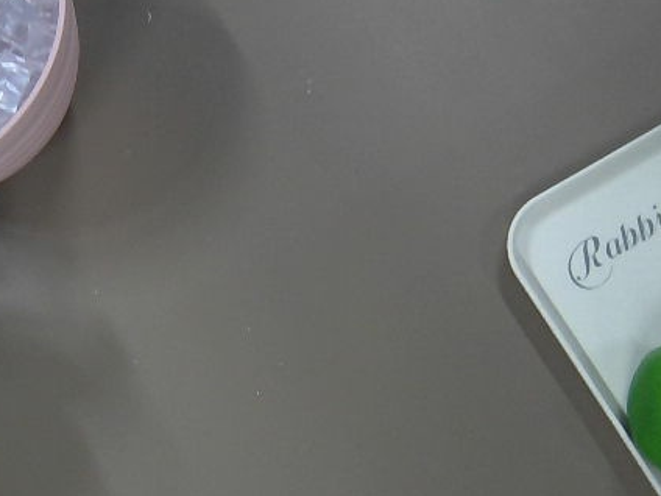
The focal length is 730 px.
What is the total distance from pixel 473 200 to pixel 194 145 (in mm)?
181

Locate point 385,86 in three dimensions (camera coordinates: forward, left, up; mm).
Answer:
(478, -35, 104)

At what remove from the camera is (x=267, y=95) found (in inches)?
18.89

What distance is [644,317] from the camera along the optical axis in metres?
0.431

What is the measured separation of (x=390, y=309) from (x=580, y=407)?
4.75 inches

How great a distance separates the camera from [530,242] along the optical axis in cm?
44.5

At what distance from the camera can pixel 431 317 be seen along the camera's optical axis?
0.438 metres

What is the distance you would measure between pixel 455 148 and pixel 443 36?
7.8 cm

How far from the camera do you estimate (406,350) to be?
1.421 feet

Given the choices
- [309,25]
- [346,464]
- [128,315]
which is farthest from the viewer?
[309,25]

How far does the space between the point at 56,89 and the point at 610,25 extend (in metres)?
0.344

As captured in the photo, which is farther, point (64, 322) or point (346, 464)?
point (64, 322)

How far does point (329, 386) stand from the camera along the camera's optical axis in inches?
16.91

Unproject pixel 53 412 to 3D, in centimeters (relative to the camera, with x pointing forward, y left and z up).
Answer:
(43.3, 17.0, -10.1)

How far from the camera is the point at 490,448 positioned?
0.417 metres

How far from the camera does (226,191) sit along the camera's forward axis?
464 mm

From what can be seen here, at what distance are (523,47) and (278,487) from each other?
1.032ft

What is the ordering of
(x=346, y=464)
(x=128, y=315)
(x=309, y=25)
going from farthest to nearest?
(x=309, y=25) → (x=128, y=315) → (x=346, y=464)

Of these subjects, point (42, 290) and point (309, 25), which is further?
point (309, 25)

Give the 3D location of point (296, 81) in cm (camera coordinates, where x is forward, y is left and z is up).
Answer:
(48.1, 2.2, 10.9)

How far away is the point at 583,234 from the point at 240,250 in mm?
207

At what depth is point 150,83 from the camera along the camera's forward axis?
486 millimetres

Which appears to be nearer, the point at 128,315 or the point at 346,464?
the point at 346,464
